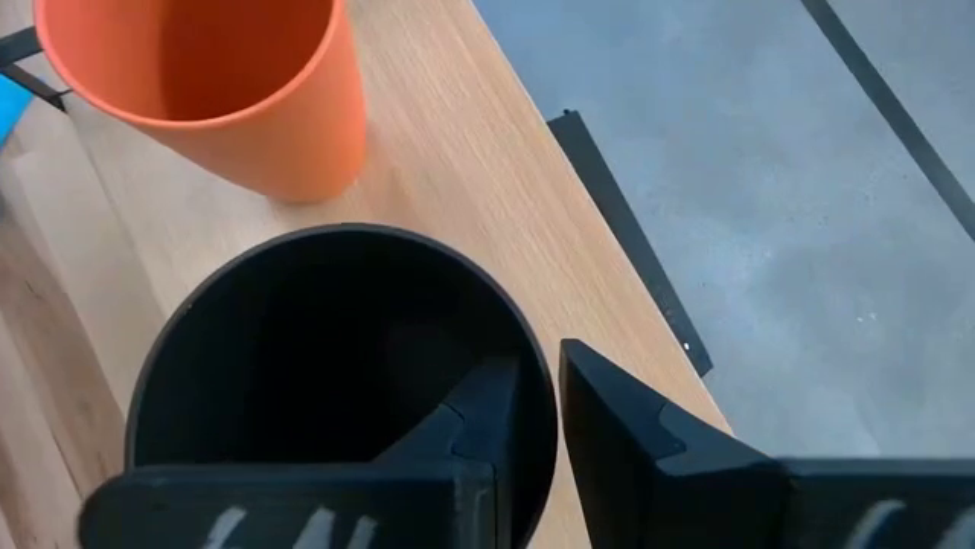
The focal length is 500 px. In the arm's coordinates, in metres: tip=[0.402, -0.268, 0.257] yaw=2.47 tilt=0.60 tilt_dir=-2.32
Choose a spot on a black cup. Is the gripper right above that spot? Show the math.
Black cup: pixel (323, 342)
Going straight down, the gripper lands at: (504, 377)
Offset right in the picture ≈ -0.058 m
Offset up in the picture ≈ 0.007 m
Picture right, in the arm's axes = (cos(yaw), sin(yaw)) = (cos(2.47), sin(2.47)) = (-0.783, 0.622)
Picture up, in the arm's axes = (-sin(yaw), cos(yaw)) = (-0.622, -0.783)
Move = offset right × picture right + offset up × picture up = -0.058 × (-0.783, 0.622) + 0.007 × (-0.622, -0.783) = (0.041, -0.042) m
Goal = tip + move = (0.402, -0.268) + (0.041, -0.042) = (0.443, -0.310) m
Length of the move = √(0.041² + (-0.042)²) = 0.059 m
Lined up (within 0.02 m)? 0.059 ≥ 0.02, so no
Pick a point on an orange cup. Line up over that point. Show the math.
Orange cup: pixel (224, 73)
Going straight down, the gripper lands at: (504, 377)
Offset right in the picture ≈ -0.115 m
Offset up in the picture ≈ 0.114 m
Picture right, in the arm's axes = (cos(yaw), sin(yaw)) = (cos(2.47), sin(2.47)) = (-0.783, 0.622)
Picture up, in the arm's axes = (-sin(yaw), cos(yaw)) = (-0.622, -0.783)
Move = offset right × picture right + offset up × picture up = -0.115 × (-0.783, 0.622) + 0.114 × (-0.622, -0.783) = (0.019, -0.161) m
Goal = tip + move = (0.402, -0.268) + (0.019, -0.161) = (0.421, -0.429) m
Length of the move = √(0.019² + (-0.161)²) = 0.162 m
Lined up before moving (within 0.02 m)? 0.162 ≥ 0.02, so no
